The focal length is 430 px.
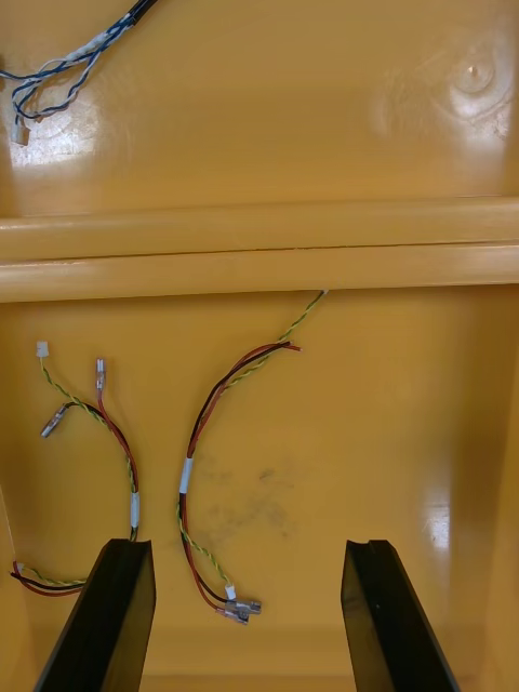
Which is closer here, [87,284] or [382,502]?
[87,284]

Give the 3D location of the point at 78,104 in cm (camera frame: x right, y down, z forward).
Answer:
(-8.2, -11.6, 20.2)

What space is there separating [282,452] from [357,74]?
197 mm

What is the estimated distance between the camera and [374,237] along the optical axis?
6.05 inches

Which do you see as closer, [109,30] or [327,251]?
[327,251]

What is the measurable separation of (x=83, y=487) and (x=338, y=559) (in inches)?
6.39

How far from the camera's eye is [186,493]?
251 mm

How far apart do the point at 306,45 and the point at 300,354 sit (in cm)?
14.7

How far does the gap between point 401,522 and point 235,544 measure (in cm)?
10.2

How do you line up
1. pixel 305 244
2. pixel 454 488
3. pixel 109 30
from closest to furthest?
pixel 305 244 → pixel 109 30 → pixel 454 488

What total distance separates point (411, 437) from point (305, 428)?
0.061 meters

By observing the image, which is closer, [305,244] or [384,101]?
[305,244]

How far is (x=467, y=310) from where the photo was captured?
0.224 meters

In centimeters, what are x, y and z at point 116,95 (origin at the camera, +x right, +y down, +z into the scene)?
(-6.4, -11.9, 20.1)

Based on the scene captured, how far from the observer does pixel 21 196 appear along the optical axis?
215 millimetres

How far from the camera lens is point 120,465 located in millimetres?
250

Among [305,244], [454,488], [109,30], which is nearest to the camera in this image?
[305,244]

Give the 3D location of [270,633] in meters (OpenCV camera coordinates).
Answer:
(0.014, 0.189, 0.278)

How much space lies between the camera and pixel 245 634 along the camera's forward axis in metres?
0.279

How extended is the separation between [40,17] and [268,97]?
0.361ft

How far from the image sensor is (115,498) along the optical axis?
0.256m

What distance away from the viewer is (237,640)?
0.280m

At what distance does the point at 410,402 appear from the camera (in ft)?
0.777
